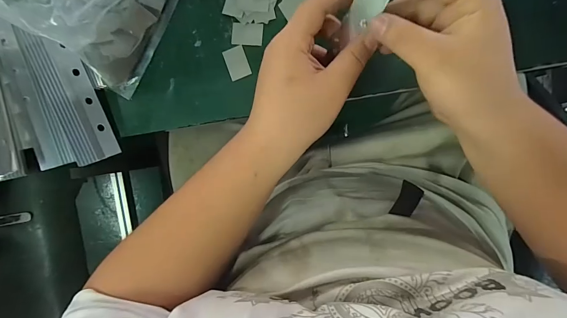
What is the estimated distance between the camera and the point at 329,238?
29.8cm

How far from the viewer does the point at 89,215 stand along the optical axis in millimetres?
1170

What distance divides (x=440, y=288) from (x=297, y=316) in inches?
4.39

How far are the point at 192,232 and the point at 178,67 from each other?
0.182 meters

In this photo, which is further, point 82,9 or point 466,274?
point 82,9

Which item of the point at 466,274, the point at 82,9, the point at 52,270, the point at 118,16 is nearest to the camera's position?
the point at 466,274

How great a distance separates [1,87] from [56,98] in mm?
52

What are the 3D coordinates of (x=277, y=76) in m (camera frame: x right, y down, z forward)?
(-0.004, -0.065, 0.248)

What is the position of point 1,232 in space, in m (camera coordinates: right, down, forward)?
(-0.323, 0.084, 0.365)

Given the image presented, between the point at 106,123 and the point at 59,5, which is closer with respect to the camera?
the point at 59,5

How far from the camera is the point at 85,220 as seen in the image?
1153 millimetres

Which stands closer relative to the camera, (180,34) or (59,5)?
(59,5)

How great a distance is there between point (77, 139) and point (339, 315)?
309 millimetres

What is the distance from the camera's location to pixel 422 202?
346 mm

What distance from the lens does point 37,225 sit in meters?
0.370

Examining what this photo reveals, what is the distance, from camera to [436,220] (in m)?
0.334

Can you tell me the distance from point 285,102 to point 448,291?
0.613 ft

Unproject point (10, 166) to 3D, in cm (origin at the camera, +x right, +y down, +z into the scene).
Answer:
(-27.9, 0.7, 32.5)

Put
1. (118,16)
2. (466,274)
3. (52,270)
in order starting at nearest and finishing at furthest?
(466,274) → (118,16) → (52,270)

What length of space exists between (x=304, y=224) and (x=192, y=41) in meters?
0.227

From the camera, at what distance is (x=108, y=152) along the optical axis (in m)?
0.344

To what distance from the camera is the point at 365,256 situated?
0.885 ft

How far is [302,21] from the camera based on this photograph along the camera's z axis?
0.779 feet
